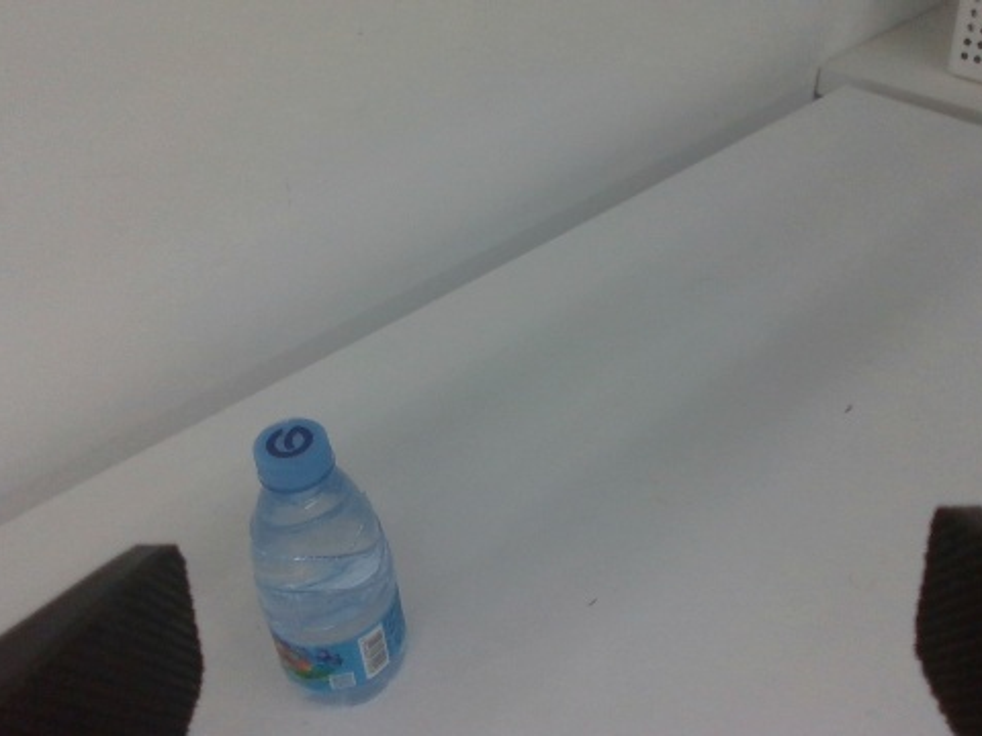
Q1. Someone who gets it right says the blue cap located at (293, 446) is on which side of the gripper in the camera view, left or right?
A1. left

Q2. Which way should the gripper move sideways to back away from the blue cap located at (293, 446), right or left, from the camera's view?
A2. right

